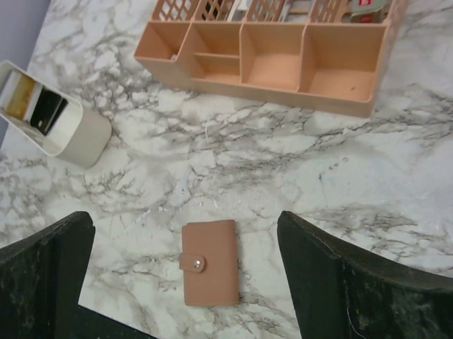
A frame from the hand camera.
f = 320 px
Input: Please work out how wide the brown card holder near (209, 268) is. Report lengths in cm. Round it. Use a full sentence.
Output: The width across the brown card holder near (209, 268) works out to 8 cm.
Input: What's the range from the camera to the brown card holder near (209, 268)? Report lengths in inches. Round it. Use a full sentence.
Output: From the lens, the brown card holder near (209, 268) is about 16 in away.
